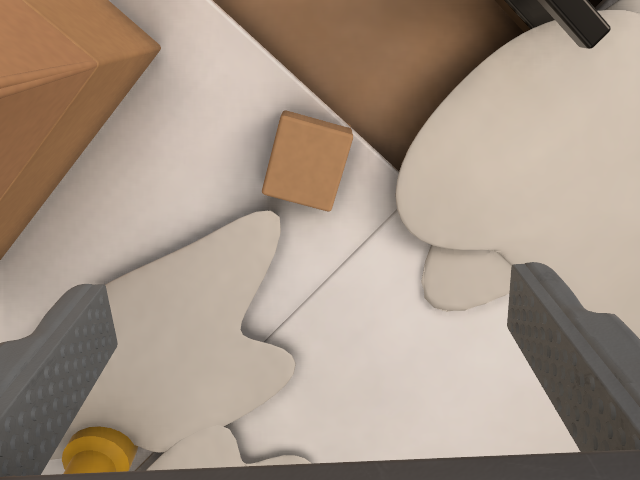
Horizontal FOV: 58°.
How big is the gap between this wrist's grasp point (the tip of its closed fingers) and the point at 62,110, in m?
0.131

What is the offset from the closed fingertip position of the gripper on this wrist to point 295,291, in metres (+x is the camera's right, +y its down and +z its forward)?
(-0.012, 0.014, 0.197)

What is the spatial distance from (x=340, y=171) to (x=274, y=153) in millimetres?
37

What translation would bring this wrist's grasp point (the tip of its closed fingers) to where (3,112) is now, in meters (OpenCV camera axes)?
(-0.090, -0.055, 0.007)

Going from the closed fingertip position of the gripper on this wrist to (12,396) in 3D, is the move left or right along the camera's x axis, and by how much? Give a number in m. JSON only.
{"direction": "left", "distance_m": 0.057}

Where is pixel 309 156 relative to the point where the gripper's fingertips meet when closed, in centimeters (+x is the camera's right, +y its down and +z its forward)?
(-0.3, -6.3, 14.7)

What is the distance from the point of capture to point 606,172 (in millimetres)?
318

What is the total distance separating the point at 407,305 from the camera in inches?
14.23

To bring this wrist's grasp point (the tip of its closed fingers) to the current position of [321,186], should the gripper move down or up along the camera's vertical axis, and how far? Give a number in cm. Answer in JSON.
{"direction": "up", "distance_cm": 4.7}

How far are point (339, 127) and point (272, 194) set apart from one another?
51 millimetres

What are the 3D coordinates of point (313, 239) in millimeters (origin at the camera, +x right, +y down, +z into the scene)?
(-4, 0, 347)

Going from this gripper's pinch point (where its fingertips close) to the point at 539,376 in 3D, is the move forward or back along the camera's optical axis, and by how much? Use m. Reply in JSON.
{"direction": "back", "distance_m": 0.023}

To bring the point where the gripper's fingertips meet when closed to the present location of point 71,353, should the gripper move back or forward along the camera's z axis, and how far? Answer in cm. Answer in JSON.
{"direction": "back", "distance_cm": 2.6}

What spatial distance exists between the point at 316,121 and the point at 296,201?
0.146 ft

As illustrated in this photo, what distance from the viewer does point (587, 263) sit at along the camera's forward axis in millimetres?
339

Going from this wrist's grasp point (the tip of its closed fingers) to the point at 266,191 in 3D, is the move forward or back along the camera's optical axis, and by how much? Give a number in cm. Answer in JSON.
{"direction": "forward", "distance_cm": 15.4}

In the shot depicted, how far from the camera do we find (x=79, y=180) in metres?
0.334

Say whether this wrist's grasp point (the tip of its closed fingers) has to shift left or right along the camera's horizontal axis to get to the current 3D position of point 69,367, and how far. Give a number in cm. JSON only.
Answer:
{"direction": "left", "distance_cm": 5.5}

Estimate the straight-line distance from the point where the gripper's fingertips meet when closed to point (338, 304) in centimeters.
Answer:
20.0

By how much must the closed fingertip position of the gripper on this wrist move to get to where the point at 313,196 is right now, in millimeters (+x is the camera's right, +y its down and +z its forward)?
(-1, -42, 155)
